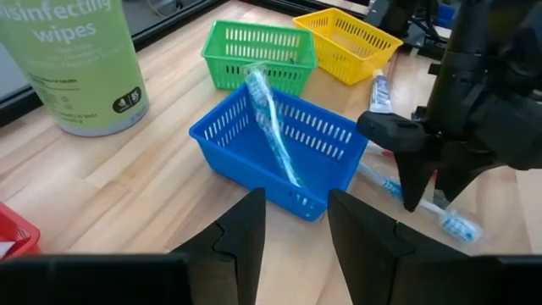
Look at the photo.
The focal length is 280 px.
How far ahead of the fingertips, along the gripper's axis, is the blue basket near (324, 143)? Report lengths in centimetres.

Approximately 20.7 centimetres.

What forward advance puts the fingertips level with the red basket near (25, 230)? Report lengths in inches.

Approximately 2.3 inches.

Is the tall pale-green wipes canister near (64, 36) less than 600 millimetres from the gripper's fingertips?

Yes

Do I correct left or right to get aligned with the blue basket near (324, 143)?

Right, no doubt.

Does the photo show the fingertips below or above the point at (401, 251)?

In the photo, the fingertips are above the point at (401, 251).

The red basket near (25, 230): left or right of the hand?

Left, as far as I can tell.

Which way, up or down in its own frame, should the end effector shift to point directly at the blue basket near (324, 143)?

You'd move down.

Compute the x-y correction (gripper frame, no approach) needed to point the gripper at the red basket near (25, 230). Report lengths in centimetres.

You'd move 17.7 centimetres left and 5.5 centimetres down.

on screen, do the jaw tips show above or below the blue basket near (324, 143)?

The jaw tips appear below the blue basket near (324, 143) in the image.

